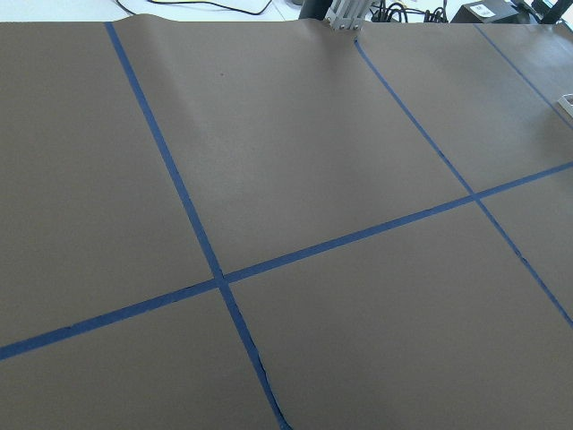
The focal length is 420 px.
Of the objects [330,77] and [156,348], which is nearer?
[156,348]

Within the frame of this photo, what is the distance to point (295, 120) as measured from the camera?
56.8cm

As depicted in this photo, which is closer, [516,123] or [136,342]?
[136,342]

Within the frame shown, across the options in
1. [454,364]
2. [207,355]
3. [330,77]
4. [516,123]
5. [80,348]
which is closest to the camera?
[80,348]

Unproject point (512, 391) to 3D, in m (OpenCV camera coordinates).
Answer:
(0.240, 0.184, 0.440)

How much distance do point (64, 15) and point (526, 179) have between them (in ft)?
2.64

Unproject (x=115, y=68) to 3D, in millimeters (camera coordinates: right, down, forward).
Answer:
(-211, -184, 514)

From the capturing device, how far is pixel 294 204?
1.593 feet

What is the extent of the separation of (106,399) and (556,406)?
45.3cm

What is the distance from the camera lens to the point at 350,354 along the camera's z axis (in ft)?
1.33

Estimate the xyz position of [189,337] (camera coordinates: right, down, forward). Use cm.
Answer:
(-8.5, 10.5, 36.5)

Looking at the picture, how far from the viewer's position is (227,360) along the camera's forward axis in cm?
36.4

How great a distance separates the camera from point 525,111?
79.5cm

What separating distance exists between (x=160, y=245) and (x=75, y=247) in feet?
0.24

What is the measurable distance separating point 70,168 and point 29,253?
0.10m

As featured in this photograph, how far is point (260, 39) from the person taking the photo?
0.64 meters

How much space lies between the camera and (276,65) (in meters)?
0.62

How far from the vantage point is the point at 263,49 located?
63.3cm

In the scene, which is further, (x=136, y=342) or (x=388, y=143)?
(x=388, y=143)

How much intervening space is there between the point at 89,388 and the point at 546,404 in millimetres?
454

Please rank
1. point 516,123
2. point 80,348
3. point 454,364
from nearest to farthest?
point 80,348
point 454,364
point 516,123

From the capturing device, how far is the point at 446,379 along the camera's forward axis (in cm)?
42.3

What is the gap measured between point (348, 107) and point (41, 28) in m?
0.42
